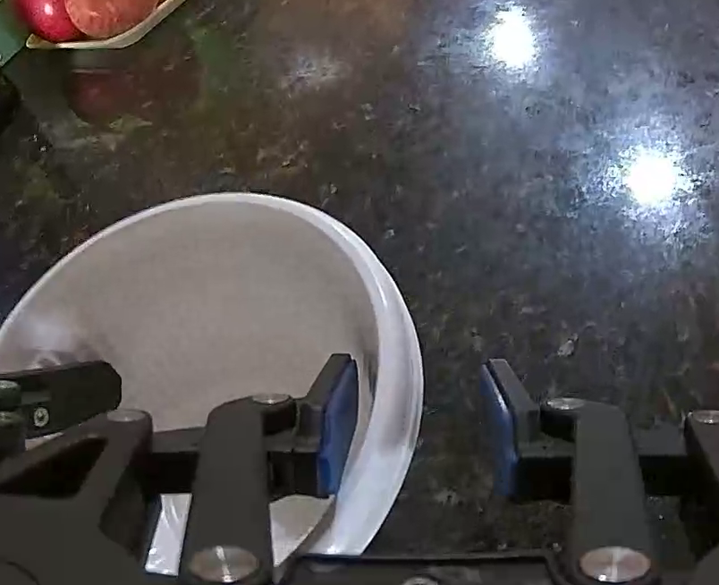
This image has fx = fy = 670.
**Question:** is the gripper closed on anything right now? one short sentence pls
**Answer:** No, the jaws are open with one over each side of the white container's rim, and nothing is clearly gripped.

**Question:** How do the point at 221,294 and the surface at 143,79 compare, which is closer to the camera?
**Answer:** The point at 221,294

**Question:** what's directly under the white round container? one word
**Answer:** Countertop

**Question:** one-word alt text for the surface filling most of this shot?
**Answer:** Countertop

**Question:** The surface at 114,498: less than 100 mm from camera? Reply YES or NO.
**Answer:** YES

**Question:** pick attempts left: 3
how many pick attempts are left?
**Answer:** 3 attempts

